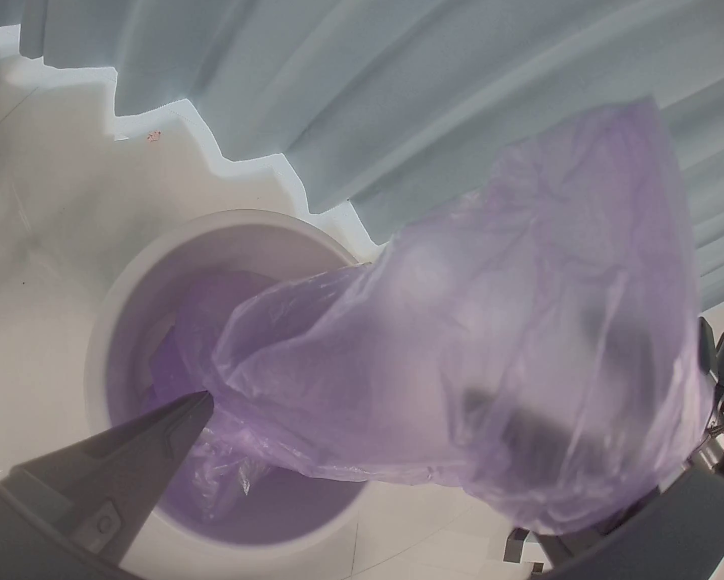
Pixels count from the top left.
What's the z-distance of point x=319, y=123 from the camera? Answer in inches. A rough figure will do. 16 in
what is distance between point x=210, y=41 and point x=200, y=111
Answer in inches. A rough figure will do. 5 in
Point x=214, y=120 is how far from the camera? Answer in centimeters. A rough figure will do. 34 cm
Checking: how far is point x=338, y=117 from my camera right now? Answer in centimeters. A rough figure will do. 38 cm
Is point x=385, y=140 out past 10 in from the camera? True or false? True
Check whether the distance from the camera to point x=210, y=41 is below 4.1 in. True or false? False
